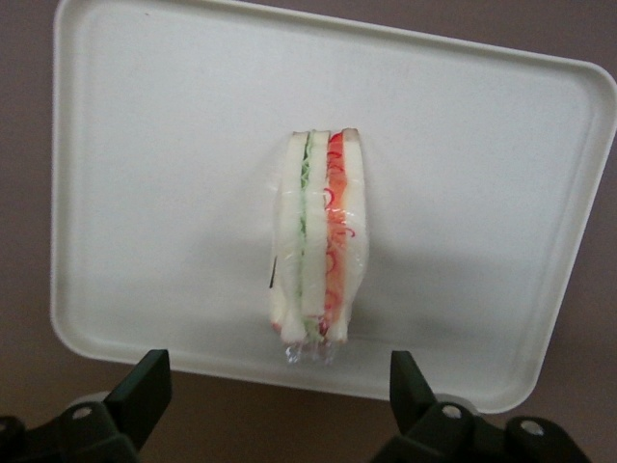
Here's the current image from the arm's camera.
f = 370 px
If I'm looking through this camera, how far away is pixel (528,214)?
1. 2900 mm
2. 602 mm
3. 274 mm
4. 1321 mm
3
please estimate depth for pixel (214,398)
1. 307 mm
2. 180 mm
1
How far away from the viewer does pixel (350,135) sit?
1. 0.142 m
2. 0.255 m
2
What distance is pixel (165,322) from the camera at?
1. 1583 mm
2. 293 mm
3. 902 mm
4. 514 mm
2
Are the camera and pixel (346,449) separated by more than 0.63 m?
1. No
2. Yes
1
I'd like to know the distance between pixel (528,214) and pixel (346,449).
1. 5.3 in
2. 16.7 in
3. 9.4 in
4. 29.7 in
3
